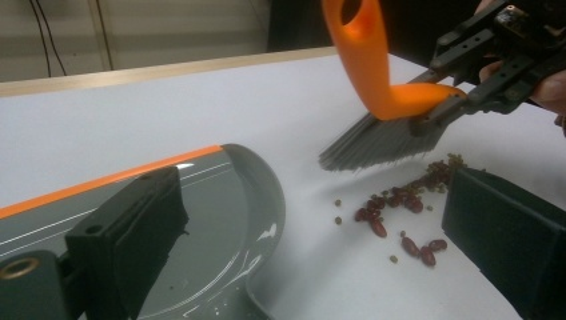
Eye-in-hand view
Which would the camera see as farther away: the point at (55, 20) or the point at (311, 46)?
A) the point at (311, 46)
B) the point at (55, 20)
A
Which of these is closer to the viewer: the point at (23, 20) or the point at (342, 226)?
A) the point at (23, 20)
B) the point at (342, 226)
B
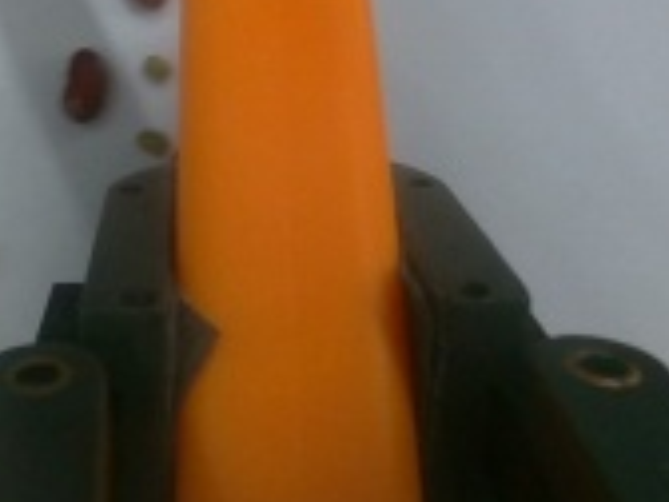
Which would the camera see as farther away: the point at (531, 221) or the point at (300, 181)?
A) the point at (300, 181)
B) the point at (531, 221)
B
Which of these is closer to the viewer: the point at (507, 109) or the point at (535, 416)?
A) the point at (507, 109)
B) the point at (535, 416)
B
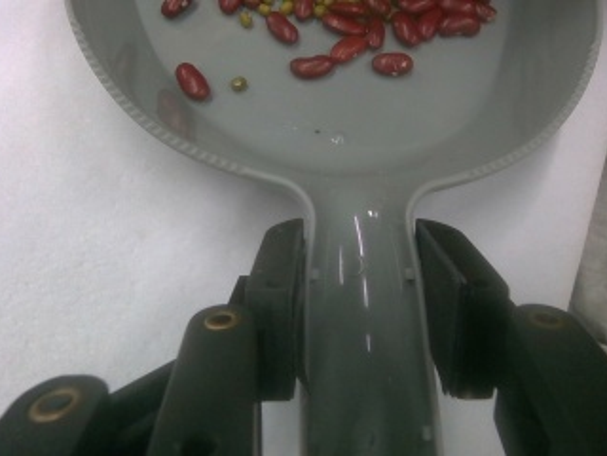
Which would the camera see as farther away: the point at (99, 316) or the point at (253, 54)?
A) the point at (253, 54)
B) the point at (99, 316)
A
